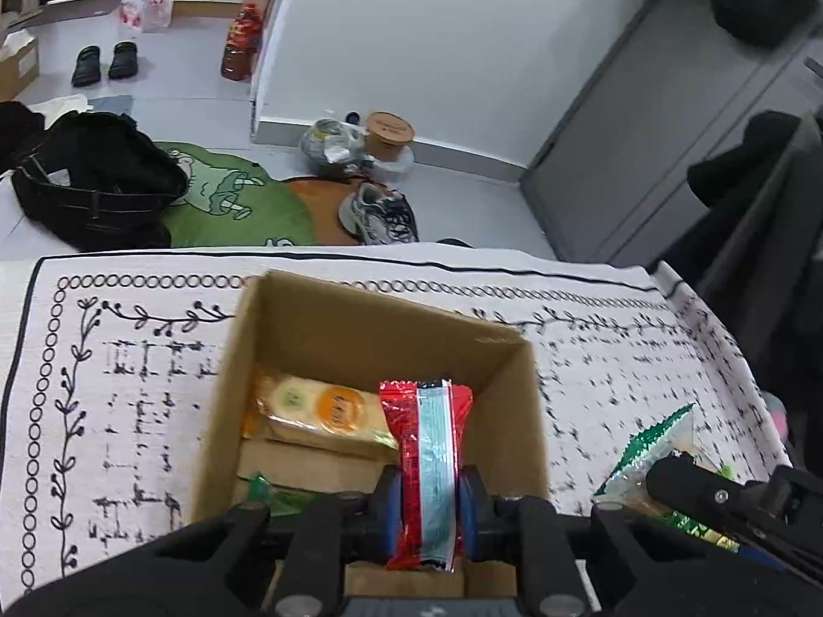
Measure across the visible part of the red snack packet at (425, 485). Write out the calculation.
Physical span ≈ 5.8 cm
Edges: (425, 383), (425, 564)
Span in pixels = 564 − 383 = 181 px
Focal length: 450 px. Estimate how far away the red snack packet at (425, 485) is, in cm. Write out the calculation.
Depth = focal length × physical span / span in pixels = 450 × 5.8 / 181 = 14.4 cm
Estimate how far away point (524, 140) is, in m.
1.348
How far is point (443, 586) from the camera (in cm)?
24.5
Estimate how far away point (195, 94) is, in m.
1.104
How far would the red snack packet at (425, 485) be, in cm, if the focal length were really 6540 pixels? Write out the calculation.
Depth = focal length × physical span / span in pixels = 6540 × 5.8 / 181 = 209.6 cm
